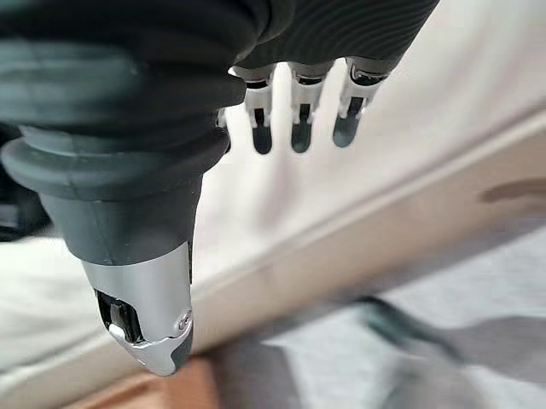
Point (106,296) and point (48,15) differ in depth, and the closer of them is point (48,15).
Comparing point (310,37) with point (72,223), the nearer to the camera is point (72,223).
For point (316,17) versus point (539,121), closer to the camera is point (316,17).
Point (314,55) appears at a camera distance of 9.2 centimetres.
